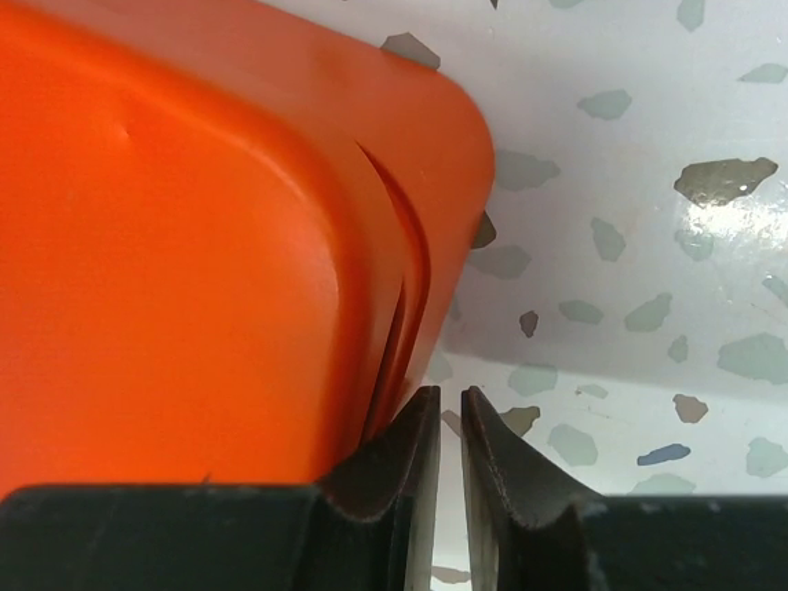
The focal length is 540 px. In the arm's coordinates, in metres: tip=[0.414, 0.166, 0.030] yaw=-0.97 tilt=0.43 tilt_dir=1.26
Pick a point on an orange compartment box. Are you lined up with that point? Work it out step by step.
Orange compartment box: at (243, 192)
Where the gripper would land: (463, 360)
Error right in the image ≈ -0.017 m
Error up in the image ≈ 0.070 m
Image right, in the arm's axes = (cos(yaw), sin(yaw)) = (cos(-0.97), sin(-0.97)) = (0.565, -0.825)
Image up, in the arm's axes = (-sin(yaw), cos(yaw)) = (0.825, 0.565)
Move = error right × image right + error up × image up = -0.017 × (0.565, -0.825) + 0.070 × (0.825, 0.565) = (0.048, 0.054) m
Target = tip + move = (0.414, 0.166) + (0.048, 0.054) = (0.462, 0.220) m
Length of the move = √(0.048² + 0.054²) = 0.072 m
Lined up (within 0.02 m)? 0.072 ≥ 0.02, so no
